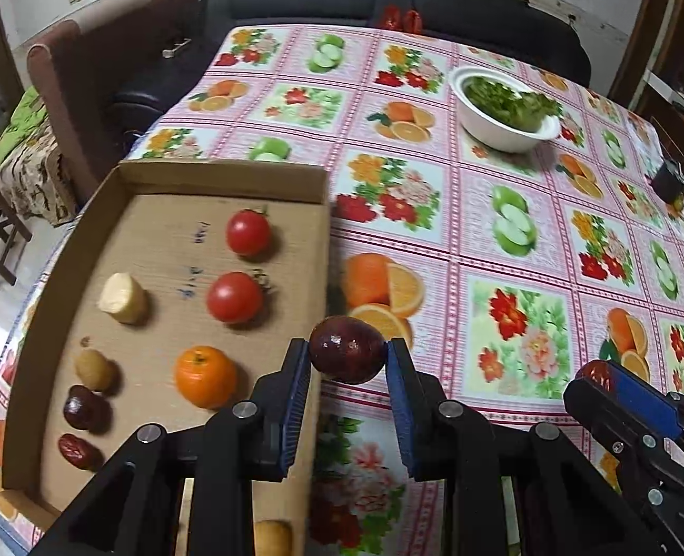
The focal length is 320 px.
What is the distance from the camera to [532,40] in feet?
3.13

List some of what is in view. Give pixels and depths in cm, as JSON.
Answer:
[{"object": "small tan fruit", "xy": [95, 369], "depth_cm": 15.7}, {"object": "pale peeled chunk", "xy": [122, 298], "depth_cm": 17.8}, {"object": "cardboard tray", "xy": [221, 170], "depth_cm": 24.5}, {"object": "smooth dark-red fruit", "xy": [347, 349], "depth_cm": 11.0}, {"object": "fruit-print tablecloth", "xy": [521, 214], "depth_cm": 28.0}]

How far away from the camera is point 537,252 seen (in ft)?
0.84

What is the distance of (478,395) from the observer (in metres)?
0.19

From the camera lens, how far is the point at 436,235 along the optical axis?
261 millimetres

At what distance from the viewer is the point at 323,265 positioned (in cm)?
19.6

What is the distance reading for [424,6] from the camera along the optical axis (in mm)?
948

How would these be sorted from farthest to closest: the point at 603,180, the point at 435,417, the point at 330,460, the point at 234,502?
1. the point at 603,180
2. the point at 330,460
3. the point at 435,417
4. the point at 234,502

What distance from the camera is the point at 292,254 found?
23.9cm

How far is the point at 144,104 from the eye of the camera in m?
0.91

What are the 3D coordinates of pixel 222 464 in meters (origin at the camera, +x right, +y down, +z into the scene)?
(-0.027, 0.042, 0.061)

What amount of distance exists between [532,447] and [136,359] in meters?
0.22

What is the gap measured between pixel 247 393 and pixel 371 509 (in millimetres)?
102

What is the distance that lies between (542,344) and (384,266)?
0.14 m

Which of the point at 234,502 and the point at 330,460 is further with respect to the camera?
the point at 330,460

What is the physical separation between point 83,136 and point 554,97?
145.0cm

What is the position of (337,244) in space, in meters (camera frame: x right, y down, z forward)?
(-0.003, -0.026, 0.252)

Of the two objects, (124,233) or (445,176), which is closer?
(124,233)
